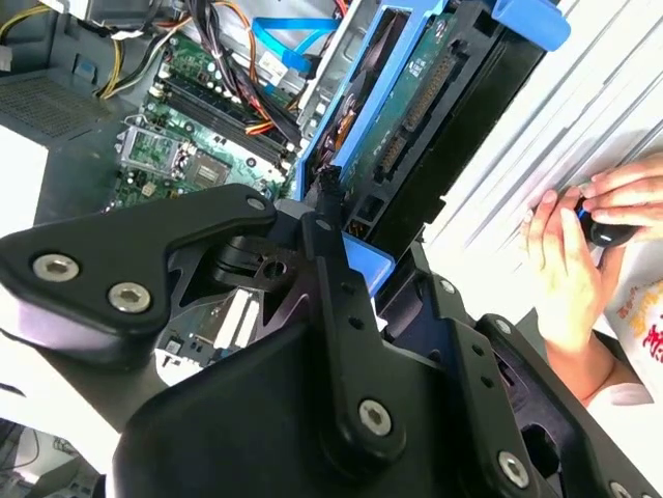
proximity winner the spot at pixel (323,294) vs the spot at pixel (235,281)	The spot at pixel (323,294)
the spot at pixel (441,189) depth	12.7 centimetres
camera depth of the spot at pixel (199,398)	6.0 centimetres
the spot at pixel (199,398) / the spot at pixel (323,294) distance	3.3 centimetres
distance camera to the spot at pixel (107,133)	40.0 centimetres
